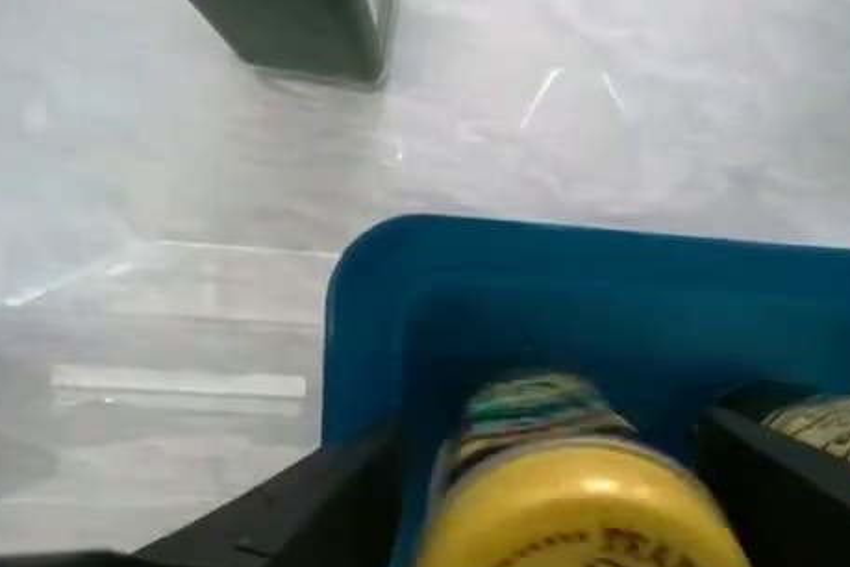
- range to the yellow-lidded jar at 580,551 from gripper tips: 4.2 centimeters
